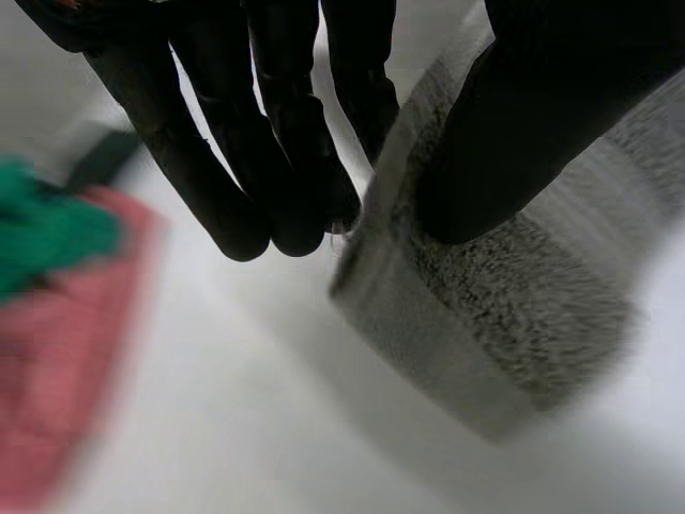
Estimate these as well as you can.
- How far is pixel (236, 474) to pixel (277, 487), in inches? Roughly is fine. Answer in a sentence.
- My estimate is 1 inch.
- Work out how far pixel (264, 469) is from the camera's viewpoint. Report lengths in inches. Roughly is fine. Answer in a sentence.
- The depth is 9 inches.
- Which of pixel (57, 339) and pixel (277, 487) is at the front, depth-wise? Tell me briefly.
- Going with pixel (277, 487).
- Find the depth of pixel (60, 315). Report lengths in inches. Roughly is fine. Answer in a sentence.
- Pixel (60, 315) sits about 12 inches away.
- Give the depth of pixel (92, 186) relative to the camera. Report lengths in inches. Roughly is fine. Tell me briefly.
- 16 inches from the camera.
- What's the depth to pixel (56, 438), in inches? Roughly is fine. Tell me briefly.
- Approximately 10 inches.
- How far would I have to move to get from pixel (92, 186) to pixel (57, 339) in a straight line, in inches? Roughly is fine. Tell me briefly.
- Roughly 7 inches.
